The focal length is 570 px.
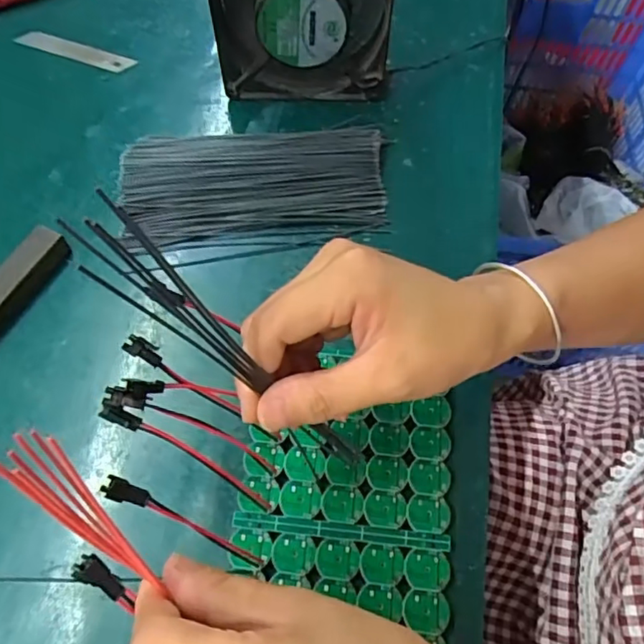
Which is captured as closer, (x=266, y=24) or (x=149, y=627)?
(x=149, y=627)

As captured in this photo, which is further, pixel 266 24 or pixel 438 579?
pixel 266 24

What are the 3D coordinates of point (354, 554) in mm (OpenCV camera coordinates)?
(16, 116, 287)

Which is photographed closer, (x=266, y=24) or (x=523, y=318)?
(x=523, y=318)

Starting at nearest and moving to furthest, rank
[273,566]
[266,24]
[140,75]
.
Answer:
[273,566]
[266,24]
[140,75]

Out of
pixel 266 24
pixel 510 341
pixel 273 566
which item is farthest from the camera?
pixel 266 24

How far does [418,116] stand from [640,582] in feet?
1.121

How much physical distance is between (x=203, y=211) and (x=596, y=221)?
2.621 feet

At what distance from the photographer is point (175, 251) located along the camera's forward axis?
0.378 metres

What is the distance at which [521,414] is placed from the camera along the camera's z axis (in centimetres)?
43.4

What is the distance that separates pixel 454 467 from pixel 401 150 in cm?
23.1

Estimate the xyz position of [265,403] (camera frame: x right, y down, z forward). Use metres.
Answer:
(-0.022, 0.032, 0.229)

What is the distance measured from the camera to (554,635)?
0.361m

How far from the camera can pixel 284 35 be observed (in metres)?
0.393

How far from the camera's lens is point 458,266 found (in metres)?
0.385

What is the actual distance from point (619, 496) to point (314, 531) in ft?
0.719

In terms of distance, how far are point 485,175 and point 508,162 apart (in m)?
0.791

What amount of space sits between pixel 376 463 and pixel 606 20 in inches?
46.52

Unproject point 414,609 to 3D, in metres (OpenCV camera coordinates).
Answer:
(0.044, 0.138, 0.275)

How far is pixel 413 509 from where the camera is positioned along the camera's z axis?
0.297 metres

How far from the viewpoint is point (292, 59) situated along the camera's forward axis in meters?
0.410

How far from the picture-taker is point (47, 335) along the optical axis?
347mm

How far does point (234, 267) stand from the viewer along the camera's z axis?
37.6cm
